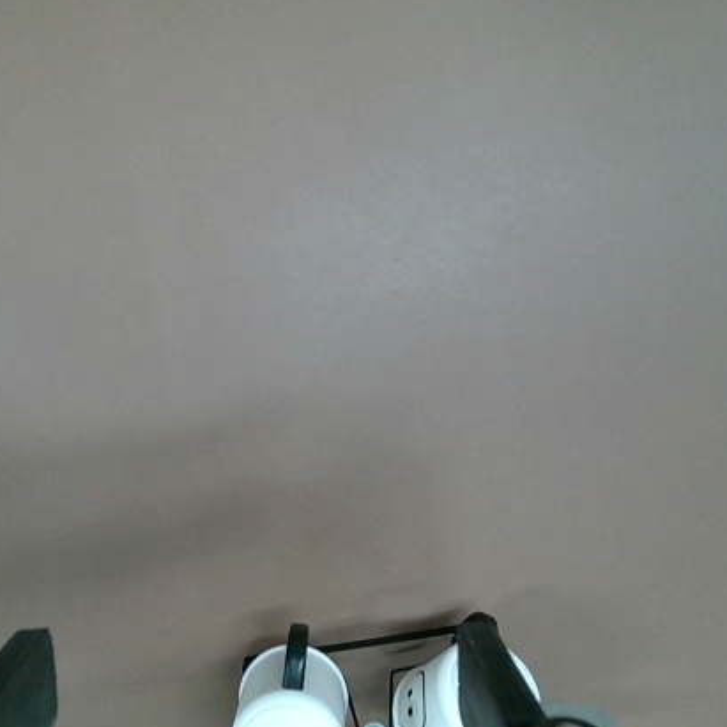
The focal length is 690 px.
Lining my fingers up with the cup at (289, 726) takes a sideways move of 0.003 metres to the right.
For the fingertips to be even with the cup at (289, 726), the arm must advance 0.324 metres.
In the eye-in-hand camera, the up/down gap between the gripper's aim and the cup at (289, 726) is 0.233 metres down.
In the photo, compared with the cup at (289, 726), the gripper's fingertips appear higher.
